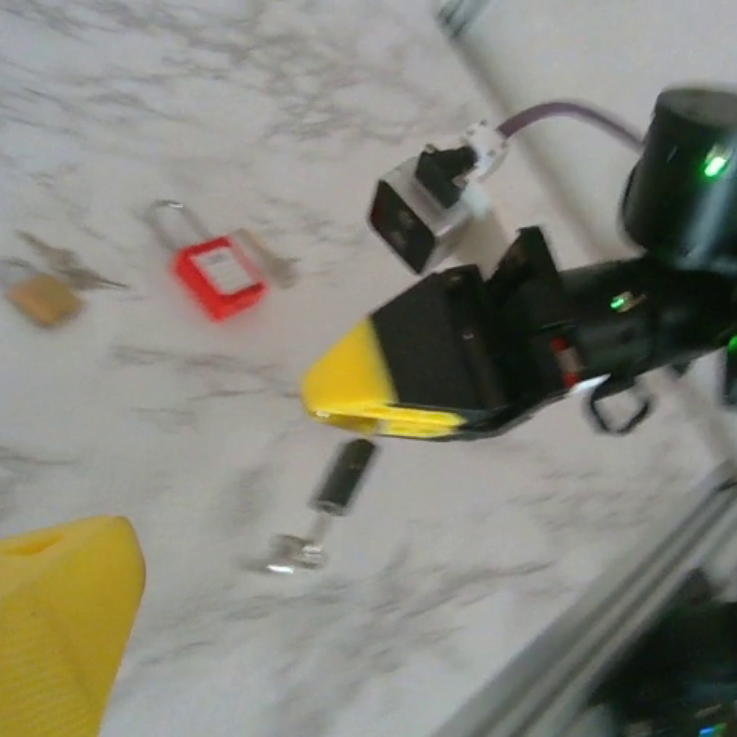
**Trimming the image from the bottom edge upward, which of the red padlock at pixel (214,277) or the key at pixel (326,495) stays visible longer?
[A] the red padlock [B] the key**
A

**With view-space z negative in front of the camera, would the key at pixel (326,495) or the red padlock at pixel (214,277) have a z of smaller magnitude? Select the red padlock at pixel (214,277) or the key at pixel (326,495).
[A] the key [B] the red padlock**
A

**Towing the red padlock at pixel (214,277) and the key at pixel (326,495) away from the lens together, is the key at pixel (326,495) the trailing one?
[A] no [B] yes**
B

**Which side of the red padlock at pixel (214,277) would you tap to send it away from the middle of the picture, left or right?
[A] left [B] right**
B

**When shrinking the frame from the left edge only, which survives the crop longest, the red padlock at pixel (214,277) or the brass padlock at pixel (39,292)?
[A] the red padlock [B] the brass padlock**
A

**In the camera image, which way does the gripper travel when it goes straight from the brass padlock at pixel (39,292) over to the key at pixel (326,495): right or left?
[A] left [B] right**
B

